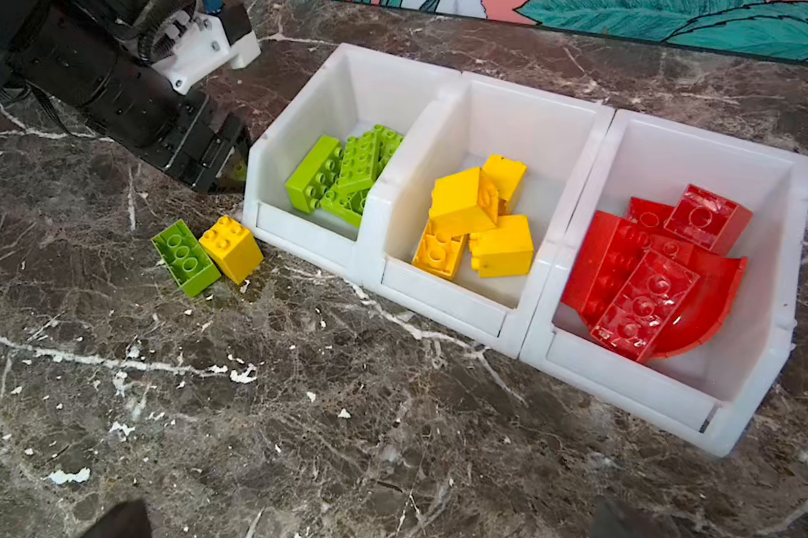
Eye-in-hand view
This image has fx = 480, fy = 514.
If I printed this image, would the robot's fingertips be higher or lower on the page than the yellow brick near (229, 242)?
Lower.
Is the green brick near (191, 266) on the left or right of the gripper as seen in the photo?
Left.
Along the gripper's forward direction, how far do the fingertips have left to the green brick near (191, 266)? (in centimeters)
30.1 centimeters.
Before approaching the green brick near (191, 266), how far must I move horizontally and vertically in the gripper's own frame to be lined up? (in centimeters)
Left: 14.4 centimeters; down: 10.9 centimeters.
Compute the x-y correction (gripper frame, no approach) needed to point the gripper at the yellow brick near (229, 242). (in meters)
Left: 0.105 meters; down: 0.082 meters.
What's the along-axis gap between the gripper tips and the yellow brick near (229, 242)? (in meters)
0.289 meters.
